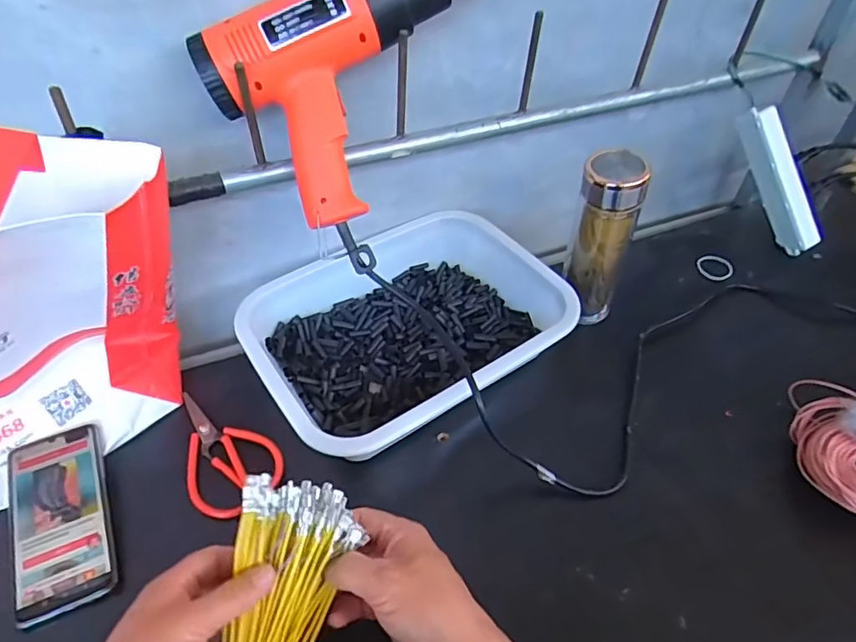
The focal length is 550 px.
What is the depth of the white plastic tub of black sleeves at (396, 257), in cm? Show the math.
Opposite edges: (282, 414), (536, 256)
Actual size parallel to the image plane ≈ 34.0 cm
Size in pixels = √((536 − 282)² + (414 − 256)²) = 299 px
Depth = focal length × actual size ÷ size in pixels = 550 × 34.0 ÷ 299 = 62.5 cm
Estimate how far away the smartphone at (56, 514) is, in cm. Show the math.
Opposite edges: (48, 436), (69, 611)
Actual size parallel to the image plane ≈ 16.0 cm
Size in pixels = √((69 − 48)² + (611 − 436)²) = 176 px
Depth = focal length × actual size ÷ size in pixels = 550 × 16.0 ÷ 176 = 50.0 cm
